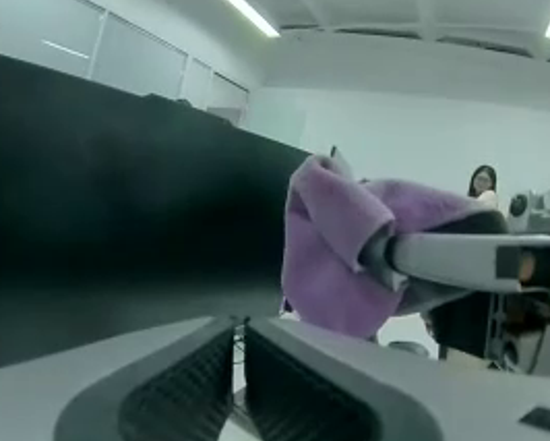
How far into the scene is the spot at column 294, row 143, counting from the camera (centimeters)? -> 443cm
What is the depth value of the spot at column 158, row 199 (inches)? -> 14in
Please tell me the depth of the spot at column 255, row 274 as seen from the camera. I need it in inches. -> 20in
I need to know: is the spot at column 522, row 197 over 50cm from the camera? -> No
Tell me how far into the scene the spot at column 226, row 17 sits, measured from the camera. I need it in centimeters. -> 366cm
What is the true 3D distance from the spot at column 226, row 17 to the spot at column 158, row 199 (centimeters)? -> 433cm
